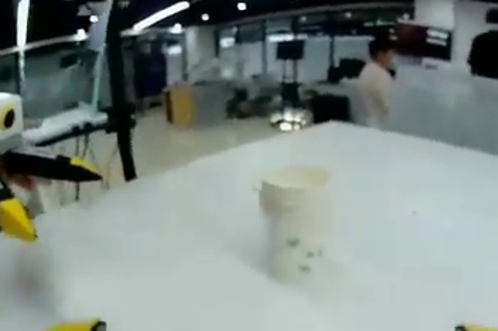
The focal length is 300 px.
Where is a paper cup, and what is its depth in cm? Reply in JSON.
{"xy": [294, 198], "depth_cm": 26.2}
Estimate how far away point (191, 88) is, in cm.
494.0
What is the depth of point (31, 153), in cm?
27.0
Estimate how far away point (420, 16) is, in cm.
400.4
